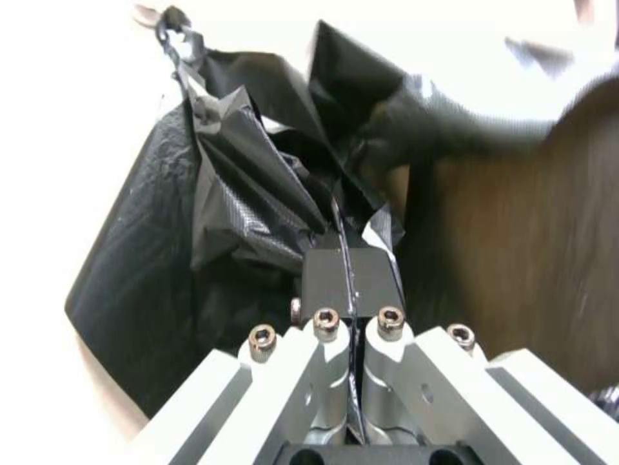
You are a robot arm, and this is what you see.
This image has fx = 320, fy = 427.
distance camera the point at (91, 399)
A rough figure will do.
21 cm

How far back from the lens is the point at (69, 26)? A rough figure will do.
20 cm

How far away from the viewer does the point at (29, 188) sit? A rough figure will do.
19 cm

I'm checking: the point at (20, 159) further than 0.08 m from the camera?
yes

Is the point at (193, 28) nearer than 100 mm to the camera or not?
no

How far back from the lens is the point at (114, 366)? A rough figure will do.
18 cm

